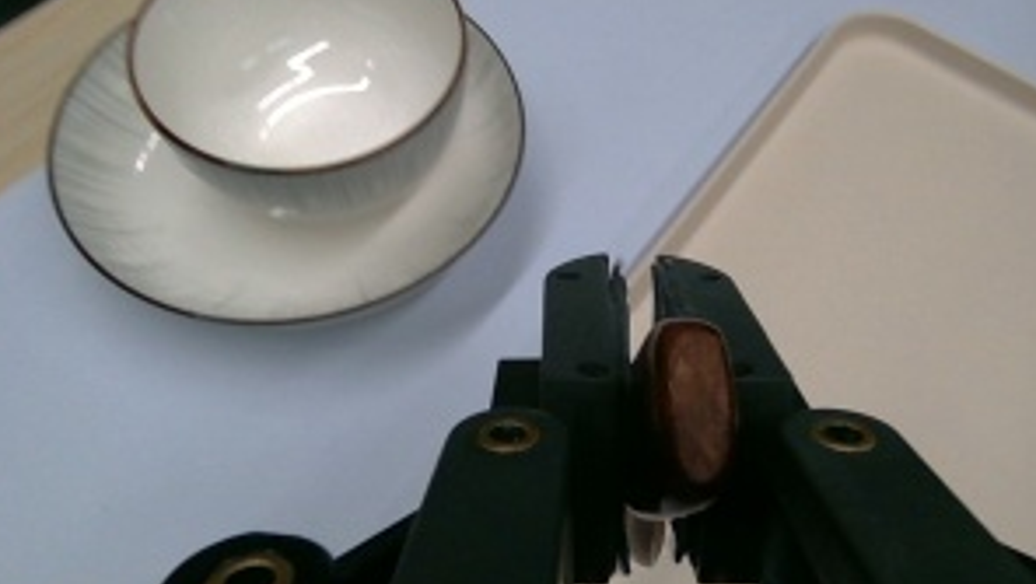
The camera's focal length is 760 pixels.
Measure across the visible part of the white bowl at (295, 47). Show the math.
True size ≈ 11.1 cm
Edge pixels: (131, 52), (463, 52)
Size in the image = 463 - 131 = 332 px
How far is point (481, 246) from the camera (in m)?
0.313
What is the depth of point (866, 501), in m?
0.066
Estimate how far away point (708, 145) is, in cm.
34.9
